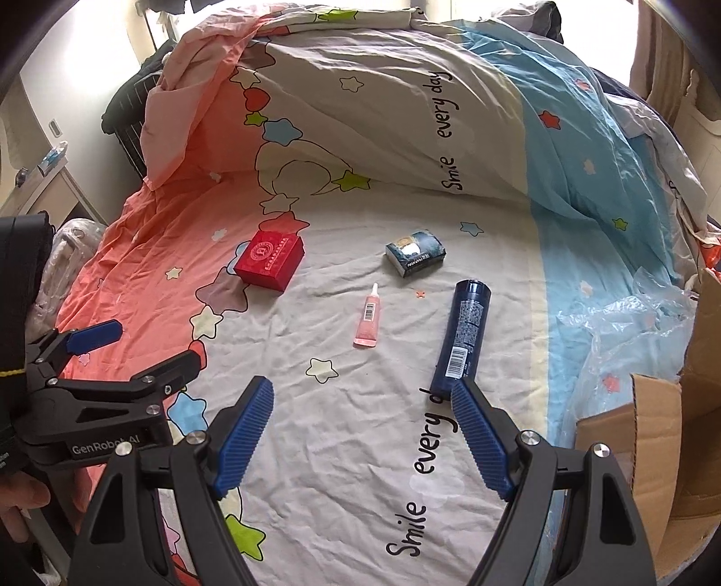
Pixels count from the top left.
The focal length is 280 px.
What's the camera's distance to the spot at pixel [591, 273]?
It's 12.4 in away.

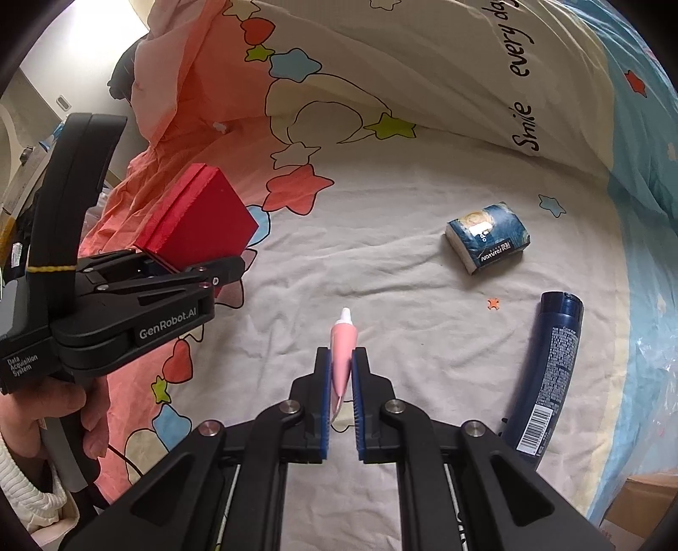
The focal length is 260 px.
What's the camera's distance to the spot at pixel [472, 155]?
It's 9.3 in away.

